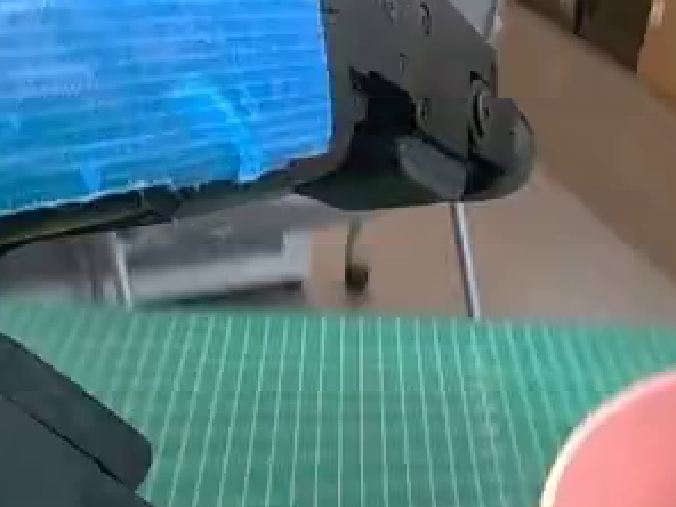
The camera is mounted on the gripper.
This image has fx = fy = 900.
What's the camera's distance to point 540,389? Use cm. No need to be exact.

43cm

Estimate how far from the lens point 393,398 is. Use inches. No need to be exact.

16in

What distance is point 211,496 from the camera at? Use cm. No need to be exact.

36cm

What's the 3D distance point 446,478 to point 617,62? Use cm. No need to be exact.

270cm

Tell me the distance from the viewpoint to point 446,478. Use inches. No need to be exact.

15in

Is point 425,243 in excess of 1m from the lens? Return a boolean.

true

